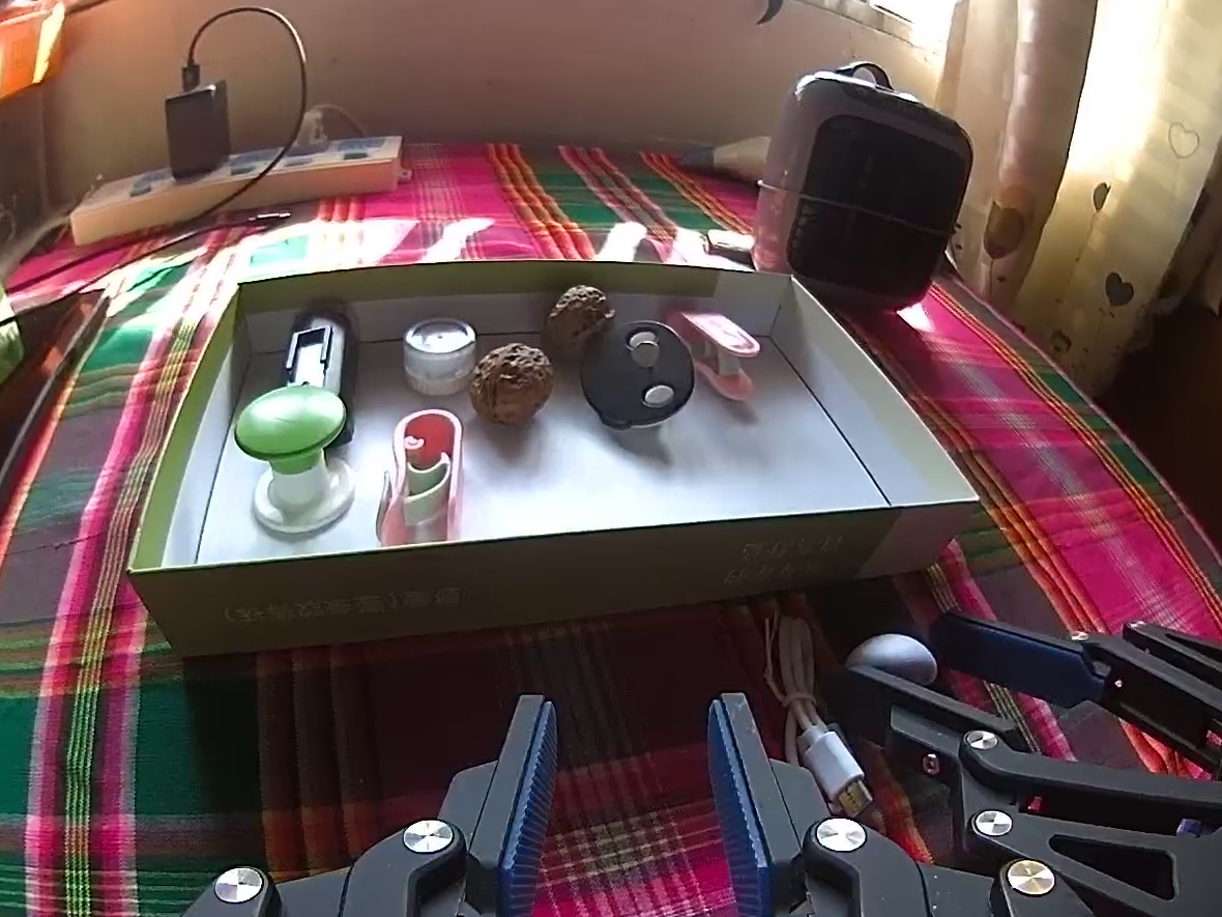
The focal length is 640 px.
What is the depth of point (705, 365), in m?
0.248
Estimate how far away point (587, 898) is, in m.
0.125
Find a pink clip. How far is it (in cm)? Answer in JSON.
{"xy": [720, 344], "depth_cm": 23.2}
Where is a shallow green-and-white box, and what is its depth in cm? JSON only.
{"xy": [817, 480], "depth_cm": 22.7}
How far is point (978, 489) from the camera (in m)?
0.250
